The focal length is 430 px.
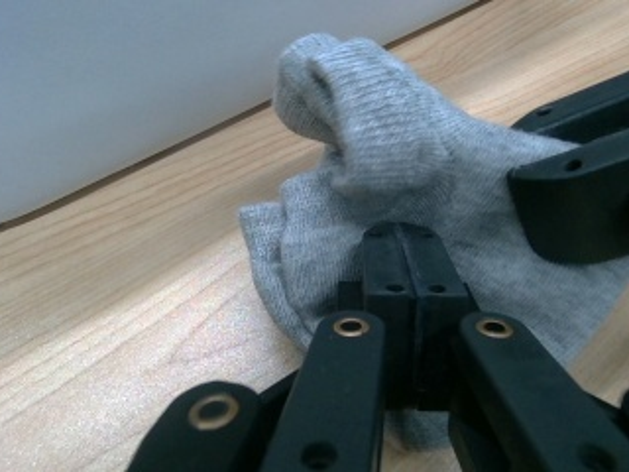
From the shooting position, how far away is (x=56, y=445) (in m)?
0.102

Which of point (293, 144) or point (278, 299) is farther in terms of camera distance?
point (293, 144)

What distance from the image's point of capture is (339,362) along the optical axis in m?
0.049

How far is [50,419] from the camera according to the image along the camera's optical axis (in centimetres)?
10.5

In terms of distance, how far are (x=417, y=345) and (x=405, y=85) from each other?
4.7cm

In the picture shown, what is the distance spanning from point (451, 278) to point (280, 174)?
0.093 metres

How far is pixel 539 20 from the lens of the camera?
19.9 cm

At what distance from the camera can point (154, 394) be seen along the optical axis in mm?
107

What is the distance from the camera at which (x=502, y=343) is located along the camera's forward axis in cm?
5.0

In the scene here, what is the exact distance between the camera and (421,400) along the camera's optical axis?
0.215 feet

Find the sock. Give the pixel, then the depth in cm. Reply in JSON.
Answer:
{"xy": [401, 148], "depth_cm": 7.6}

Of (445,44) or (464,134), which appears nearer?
(464,134)

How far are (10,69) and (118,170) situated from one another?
0.137ft

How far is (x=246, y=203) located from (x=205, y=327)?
4.3 cm

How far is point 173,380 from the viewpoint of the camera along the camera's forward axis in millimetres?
109

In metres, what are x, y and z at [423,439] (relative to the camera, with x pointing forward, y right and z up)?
(0.083, 0.022, -0.041)

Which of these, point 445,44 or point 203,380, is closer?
point 203,380

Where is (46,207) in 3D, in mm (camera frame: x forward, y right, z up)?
(142, -83, 9)
